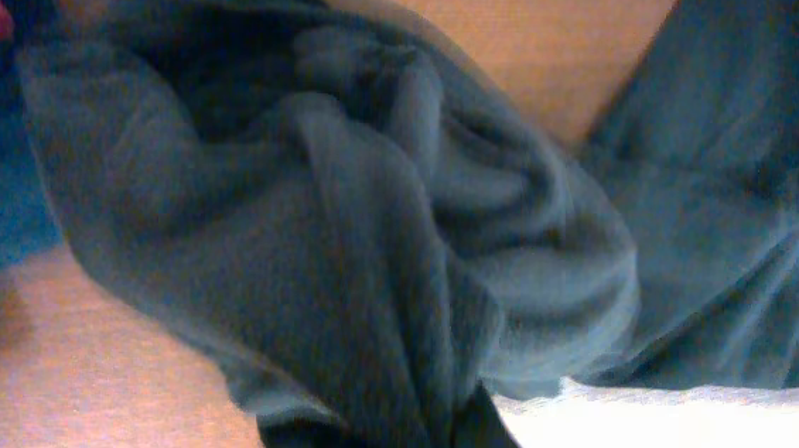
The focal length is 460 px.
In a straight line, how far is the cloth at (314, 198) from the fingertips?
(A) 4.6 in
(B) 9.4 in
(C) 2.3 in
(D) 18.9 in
C

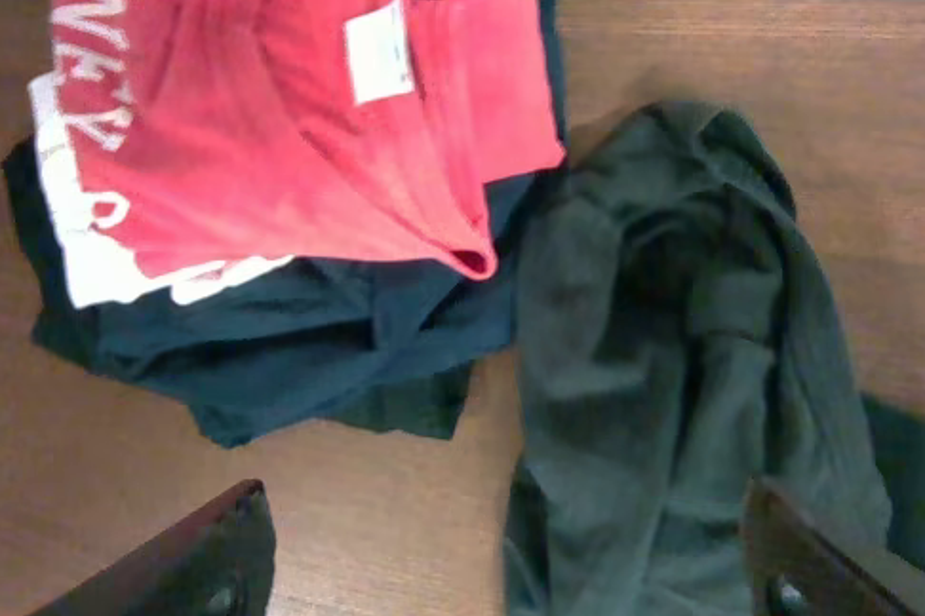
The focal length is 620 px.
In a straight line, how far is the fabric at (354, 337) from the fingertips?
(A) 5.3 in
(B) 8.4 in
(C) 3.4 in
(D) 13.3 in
B

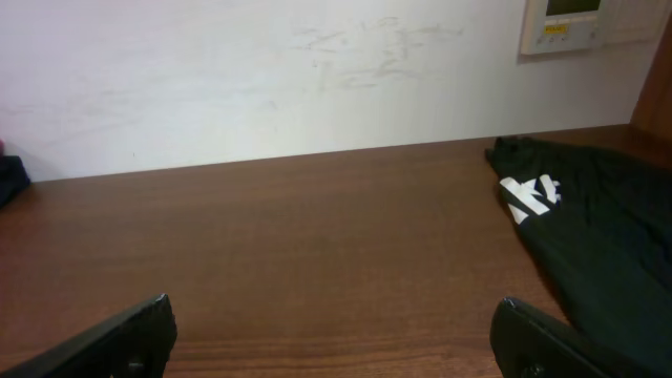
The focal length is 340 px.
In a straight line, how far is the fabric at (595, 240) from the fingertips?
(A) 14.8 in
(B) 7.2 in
A

